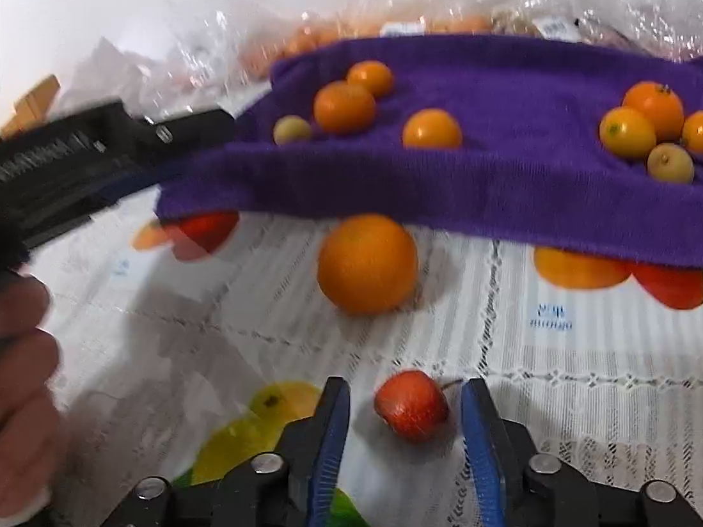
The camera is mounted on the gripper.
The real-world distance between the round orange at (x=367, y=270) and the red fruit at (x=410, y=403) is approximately 5.4cm.
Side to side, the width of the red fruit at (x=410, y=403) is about 2.2cm.
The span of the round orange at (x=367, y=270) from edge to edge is 3.8cm.
